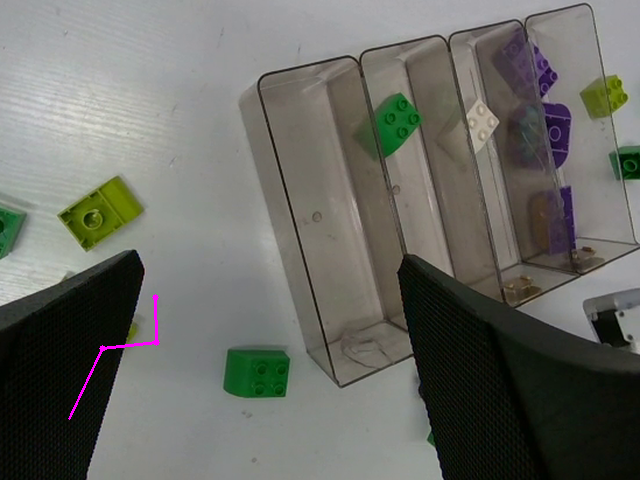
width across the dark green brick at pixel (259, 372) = 5.0 cm
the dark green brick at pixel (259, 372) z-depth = 35.2 cm
